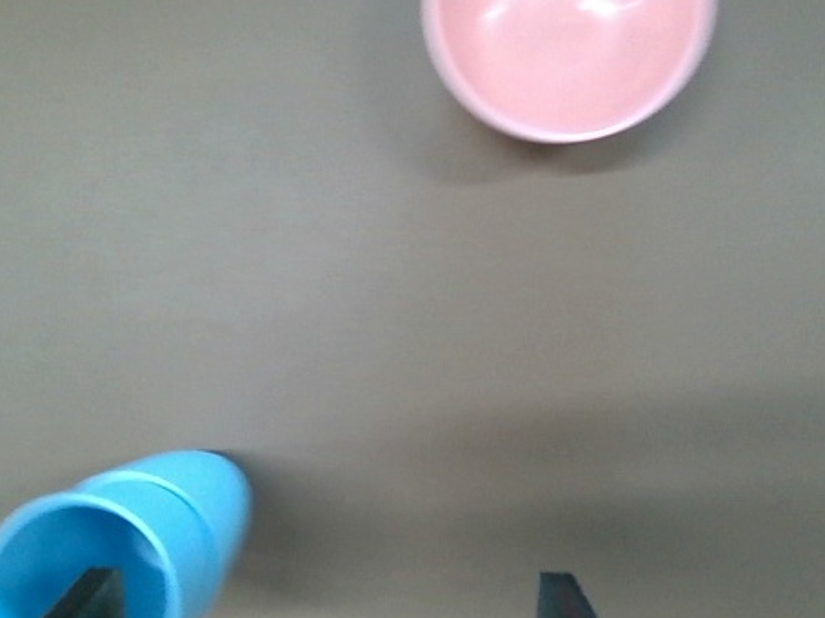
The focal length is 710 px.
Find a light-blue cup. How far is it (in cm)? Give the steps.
Pixel: (164, 517)
Opposite edges: (17, 511), (214, 601)
Apparent size = √((214 − 17)² + (601 − 511)²) = 217 px
True size ≈ 8.9 cm
Depth = focal length × true size / apparent size = 710 × 8.9 / 217 = 29.1 cm
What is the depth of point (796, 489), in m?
0.398
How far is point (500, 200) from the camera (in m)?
0.400
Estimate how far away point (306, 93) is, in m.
0.404
